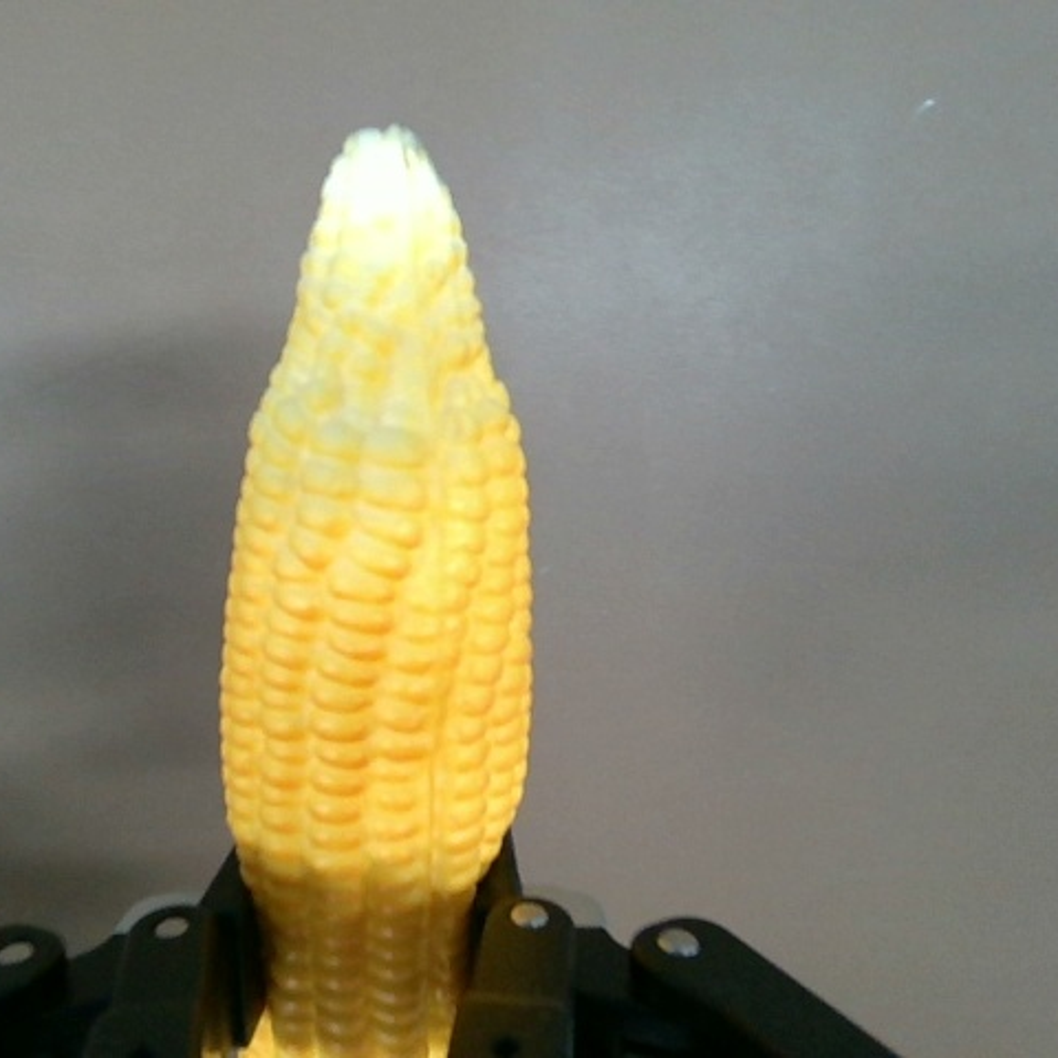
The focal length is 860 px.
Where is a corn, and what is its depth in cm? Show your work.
Pixel: (378, 651)
Opposite edges: (230, 592), (530, 592)
Size in the image = 530 - 230 = 300 px
Real size ≈ 3.9 cm
Distance = focal length · real size / size in the image = 860 · 3.9 / 300 = 11.2 cm
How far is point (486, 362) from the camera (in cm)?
10.6
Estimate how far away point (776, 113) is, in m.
0.33
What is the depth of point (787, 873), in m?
0.41
